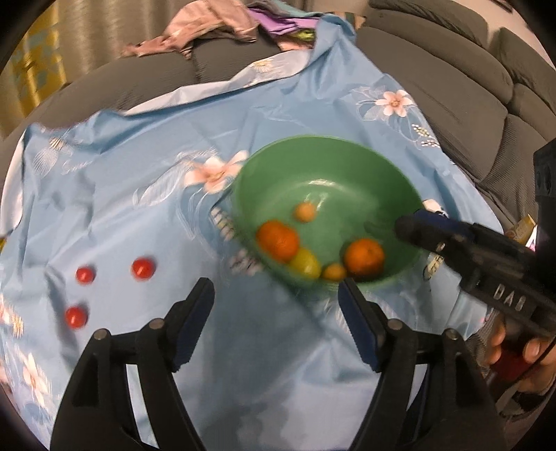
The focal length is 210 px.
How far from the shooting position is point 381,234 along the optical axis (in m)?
0.26

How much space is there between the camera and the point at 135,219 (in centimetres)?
24.4

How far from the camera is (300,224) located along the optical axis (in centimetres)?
26.3

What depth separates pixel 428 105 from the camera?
454 mm

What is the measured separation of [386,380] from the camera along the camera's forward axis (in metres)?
0.04

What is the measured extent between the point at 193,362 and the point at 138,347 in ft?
0.49

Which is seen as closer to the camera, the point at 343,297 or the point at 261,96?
the point at 343,297

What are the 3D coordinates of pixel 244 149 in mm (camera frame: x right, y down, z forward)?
(-55, -124, 323)

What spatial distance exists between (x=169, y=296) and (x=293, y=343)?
0.466 ft

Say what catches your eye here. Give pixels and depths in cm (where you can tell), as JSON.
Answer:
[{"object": "grey sofa", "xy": [452, 114]}, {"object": "blue floral cloth", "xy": [146, 222], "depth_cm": 25.0}, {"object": "yellow-green fruit", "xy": [306, 264], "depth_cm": 20.3}, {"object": "green bowl", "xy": [313, 143], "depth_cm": 26.0}]

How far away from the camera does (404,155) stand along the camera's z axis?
0.41 meters

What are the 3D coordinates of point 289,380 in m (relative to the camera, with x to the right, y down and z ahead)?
(0.010, 0.136, 0.153)

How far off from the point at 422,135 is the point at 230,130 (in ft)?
1.57

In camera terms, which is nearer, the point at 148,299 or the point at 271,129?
the point at 148,299

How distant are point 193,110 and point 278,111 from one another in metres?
0.21

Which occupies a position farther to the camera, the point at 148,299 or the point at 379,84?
the point at 379,84

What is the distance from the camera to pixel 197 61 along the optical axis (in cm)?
40.4

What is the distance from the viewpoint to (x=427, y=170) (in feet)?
1.20
